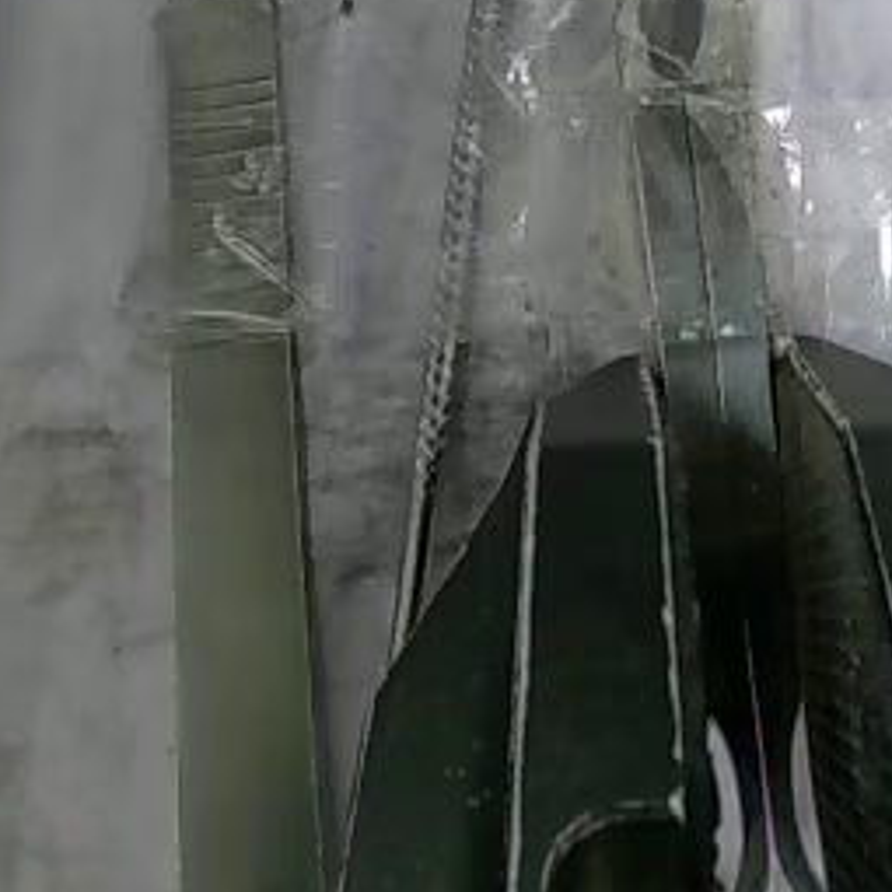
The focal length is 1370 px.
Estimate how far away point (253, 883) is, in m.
0.10
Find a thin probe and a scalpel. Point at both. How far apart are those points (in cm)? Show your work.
Thin probe: at (470, 138), depth ≈ 11.6 cm
Scalpel: at (232, 348), depth ≈ 11.4 cm
Difference across the image ≈ 2.6 cm
Depth difference = 11.6 - 11.4 = 0.2 cm
Straight-line distance = √(difference across the image² + depth difference²) = √(2.6² + 0.2²) = 2.6 cm
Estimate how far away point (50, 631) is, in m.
0.11
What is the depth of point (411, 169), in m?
0.12
